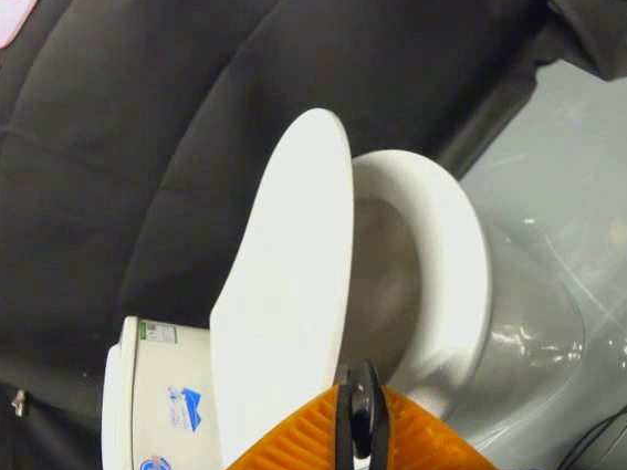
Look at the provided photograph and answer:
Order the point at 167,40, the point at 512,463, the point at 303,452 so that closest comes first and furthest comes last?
the point at 303,452, the point at 512,463, the point at 167,40

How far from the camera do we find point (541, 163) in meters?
0.640

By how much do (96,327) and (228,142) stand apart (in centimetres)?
76.0

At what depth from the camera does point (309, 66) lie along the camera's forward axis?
62.5cm

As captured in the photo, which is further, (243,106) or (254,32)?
(243,106)

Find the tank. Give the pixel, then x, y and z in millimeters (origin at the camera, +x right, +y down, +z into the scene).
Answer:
[155, 413], at (-232, 279, 417)

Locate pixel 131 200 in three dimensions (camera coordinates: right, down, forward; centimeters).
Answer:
(-40.0, -8.8, 71.9)

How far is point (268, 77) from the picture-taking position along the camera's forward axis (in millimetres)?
623

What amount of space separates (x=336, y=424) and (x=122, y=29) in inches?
28.27

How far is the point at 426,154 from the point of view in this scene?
839 mm

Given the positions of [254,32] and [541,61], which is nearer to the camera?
[254,32]

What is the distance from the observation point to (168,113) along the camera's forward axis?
0.620 m

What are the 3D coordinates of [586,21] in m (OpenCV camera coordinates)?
(0.524, -0.516, 0.445)

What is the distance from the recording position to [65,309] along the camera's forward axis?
855 mm

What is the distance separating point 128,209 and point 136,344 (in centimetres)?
36.4

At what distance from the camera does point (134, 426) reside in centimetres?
38.1

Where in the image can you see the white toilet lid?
(291,280)

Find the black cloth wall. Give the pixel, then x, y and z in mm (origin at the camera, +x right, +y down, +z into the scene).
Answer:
(174,114), at (-272, -262, 624)

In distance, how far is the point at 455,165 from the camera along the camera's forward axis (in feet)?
2.799

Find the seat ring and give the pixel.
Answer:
(434, 267)

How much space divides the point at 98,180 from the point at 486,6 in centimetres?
94.3
